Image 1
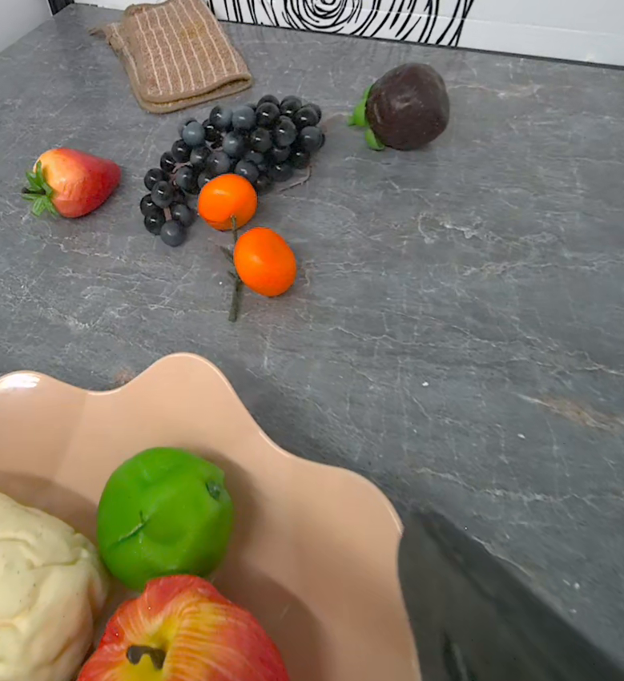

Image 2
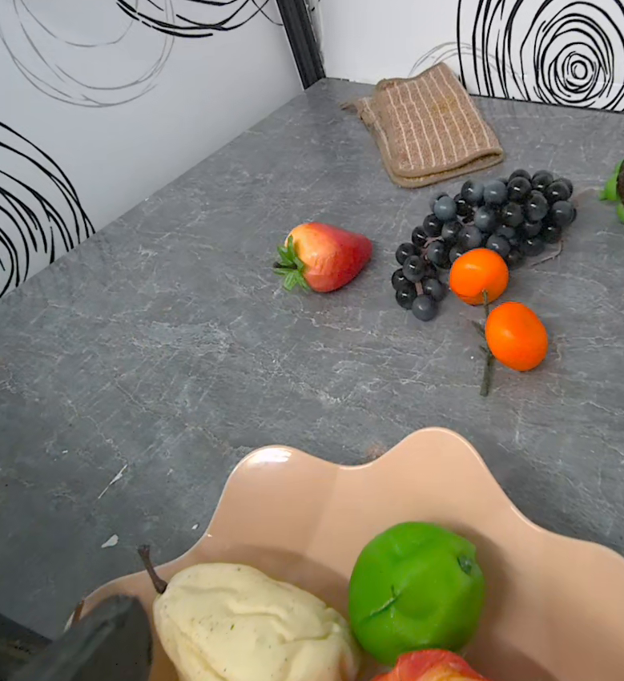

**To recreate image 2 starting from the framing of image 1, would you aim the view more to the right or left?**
left

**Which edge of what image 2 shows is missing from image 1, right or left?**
left

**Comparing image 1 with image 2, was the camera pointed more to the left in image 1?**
no

